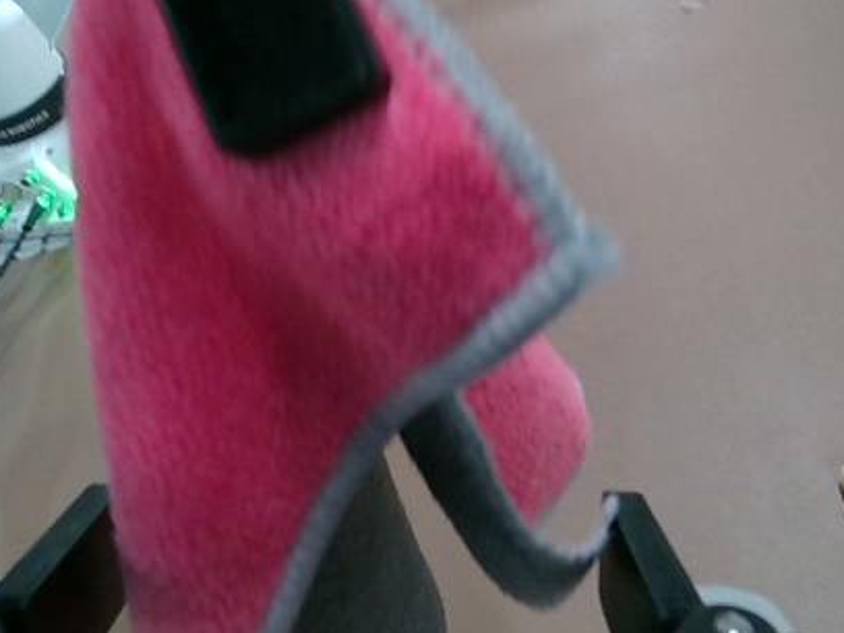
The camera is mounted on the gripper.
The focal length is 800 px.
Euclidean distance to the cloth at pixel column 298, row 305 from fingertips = 65 mm
